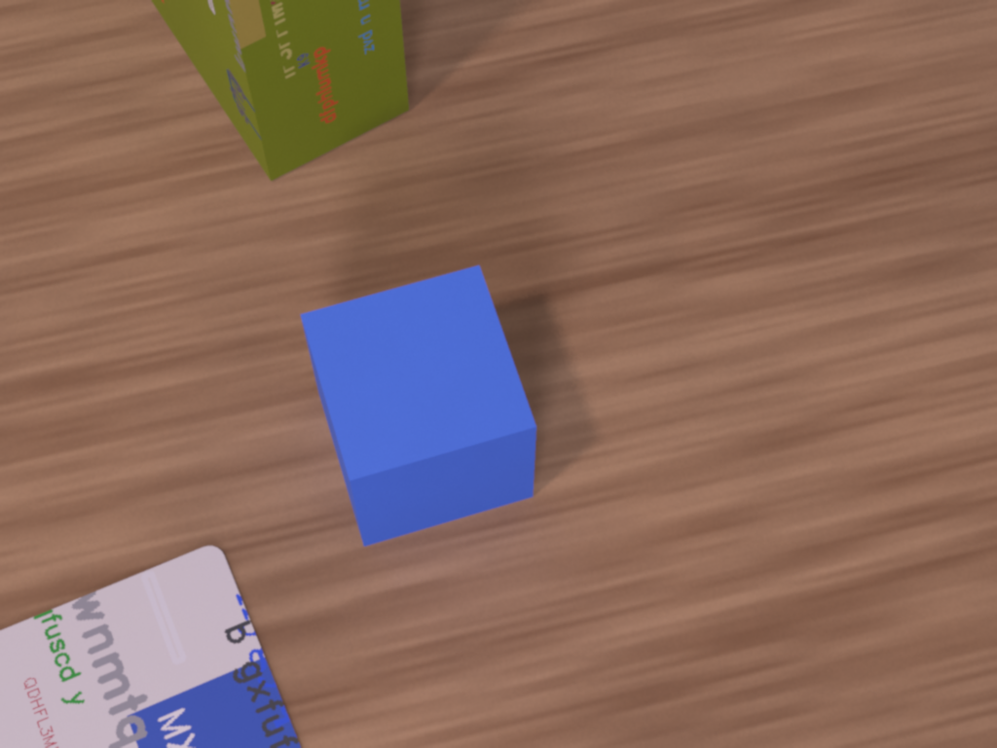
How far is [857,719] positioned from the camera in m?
0.314

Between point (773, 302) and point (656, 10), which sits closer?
point (773, 302)

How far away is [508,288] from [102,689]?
0.116 metres

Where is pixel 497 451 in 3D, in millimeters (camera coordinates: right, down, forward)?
(0, 14, 306)

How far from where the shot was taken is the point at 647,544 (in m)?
0.329

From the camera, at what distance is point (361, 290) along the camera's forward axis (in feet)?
1.159

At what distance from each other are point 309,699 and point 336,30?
0.131m

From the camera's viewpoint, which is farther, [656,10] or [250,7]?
[656,10]

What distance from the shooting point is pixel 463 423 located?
30.2cm

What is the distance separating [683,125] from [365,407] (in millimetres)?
112

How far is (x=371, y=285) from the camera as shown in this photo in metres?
0.354

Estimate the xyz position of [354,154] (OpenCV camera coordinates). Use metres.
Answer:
(-0.032, -0.048, 0.368)

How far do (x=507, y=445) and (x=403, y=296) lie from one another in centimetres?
3.5

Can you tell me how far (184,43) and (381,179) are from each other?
5.5cm

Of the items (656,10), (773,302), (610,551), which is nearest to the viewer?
(610,551)

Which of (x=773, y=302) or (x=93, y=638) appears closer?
(x=93, y=638)

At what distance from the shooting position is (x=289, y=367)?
0.345 m

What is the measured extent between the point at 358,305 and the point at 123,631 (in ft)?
0.255

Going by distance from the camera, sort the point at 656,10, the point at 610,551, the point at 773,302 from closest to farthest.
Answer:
the point at 610,551, the point at 773,302, the point at 656,10

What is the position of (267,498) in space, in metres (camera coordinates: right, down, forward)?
(-0.046, 0.025, 0.333)

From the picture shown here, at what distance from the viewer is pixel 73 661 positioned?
0.318 metres

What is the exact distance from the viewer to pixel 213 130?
37.0cm

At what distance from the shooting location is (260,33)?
1.051ft
